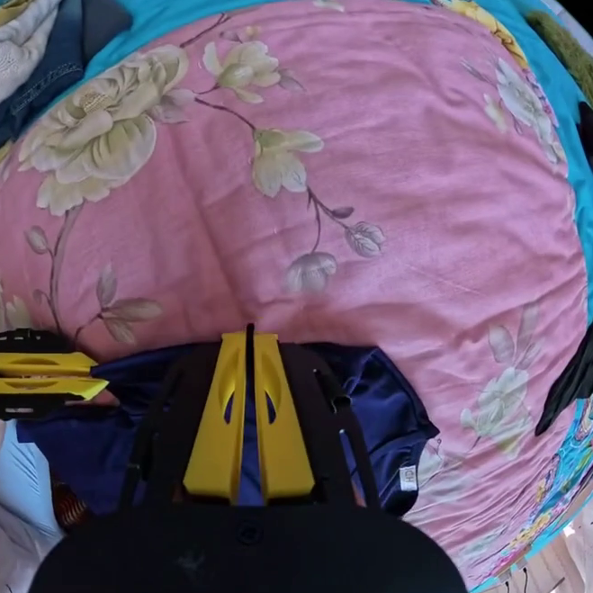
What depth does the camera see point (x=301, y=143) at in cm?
~19.0 cm

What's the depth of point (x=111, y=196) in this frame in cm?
~18.2 cm

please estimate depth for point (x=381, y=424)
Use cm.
~22.3 cm

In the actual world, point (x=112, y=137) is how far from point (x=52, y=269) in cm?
~14.4 cm

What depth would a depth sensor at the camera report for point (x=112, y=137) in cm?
~17.6 cm

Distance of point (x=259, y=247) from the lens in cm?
~20.1 cm

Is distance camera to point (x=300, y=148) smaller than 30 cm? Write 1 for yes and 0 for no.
1

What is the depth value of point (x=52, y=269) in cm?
~17.4 cm

